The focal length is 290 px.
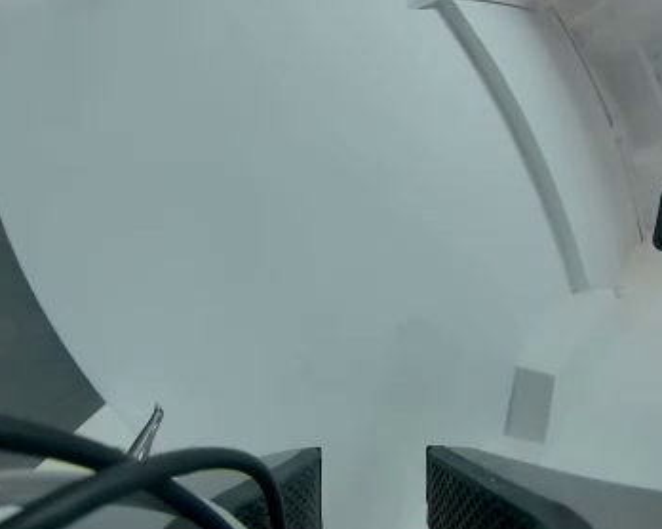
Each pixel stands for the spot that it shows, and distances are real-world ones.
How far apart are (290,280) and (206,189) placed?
9.65 inches

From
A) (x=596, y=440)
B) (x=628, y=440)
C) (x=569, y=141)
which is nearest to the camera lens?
(x=628, y=440)

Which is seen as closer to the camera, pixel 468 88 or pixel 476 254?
pixel 476 254

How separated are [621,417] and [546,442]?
252mm

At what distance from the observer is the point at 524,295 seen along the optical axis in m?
0.800

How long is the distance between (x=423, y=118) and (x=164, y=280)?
74.5cm

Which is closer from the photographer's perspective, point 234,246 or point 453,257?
point 234,246

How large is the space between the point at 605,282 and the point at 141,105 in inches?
65.76

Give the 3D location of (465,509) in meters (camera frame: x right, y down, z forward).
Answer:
(0.037, 0.070, 0.059)

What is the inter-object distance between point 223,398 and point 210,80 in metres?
0.666

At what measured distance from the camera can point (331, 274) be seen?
2.011ft

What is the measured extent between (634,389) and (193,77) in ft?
4.833

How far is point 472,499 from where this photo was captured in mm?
56

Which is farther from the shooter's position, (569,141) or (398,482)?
(569,141)

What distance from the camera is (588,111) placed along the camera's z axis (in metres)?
1.042

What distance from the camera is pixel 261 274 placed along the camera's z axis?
1.869ft

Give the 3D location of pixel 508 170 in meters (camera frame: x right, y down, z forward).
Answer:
(0.579, -0.334, 0.843)

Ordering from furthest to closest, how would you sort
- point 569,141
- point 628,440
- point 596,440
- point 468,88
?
point 569,141, point 468,88, point 596,440, point 628,440

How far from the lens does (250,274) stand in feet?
1.846

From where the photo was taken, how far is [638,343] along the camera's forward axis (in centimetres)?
66.6

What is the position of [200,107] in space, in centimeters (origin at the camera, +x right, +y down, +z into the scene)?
(-27.9, -33.4, 57.1)

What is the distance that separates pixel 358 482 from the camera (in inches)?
22.07

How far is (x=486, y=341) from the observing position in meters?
0.726
